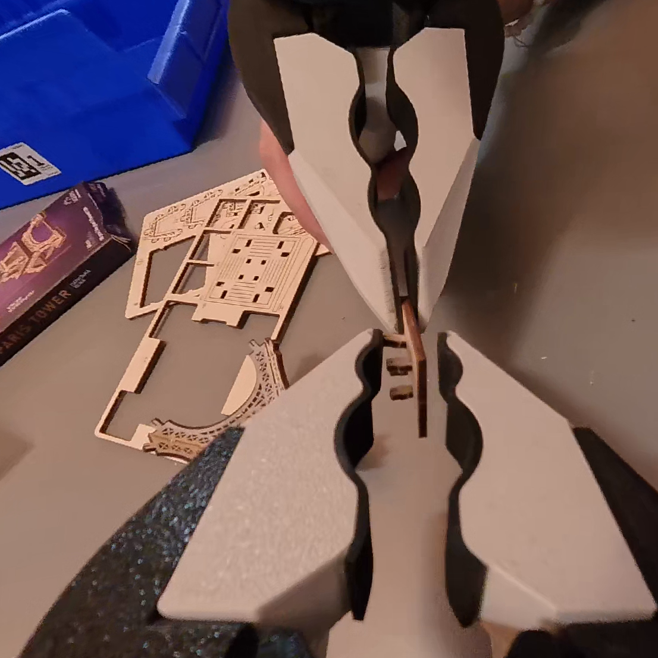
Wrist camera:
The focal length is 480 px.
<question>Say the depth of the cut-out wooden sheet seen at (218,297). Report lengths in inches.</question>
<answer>~11.6 in.</answer>
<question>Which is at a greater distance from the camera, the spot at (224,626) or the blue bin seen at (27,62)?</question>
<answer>The blue bin seen at (27,62).</answer>
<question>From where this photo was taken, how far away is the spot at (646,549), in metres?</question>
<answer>~0.061 m.</answer>
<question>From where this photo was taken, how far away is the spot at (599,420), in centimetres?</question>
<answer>~16.5 cm.</answer>
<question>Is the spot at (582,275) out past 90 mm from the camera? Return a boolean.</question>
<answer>True</answer>
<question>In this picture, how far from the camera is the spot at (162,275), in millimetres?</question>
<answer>~336 mm.</answer>
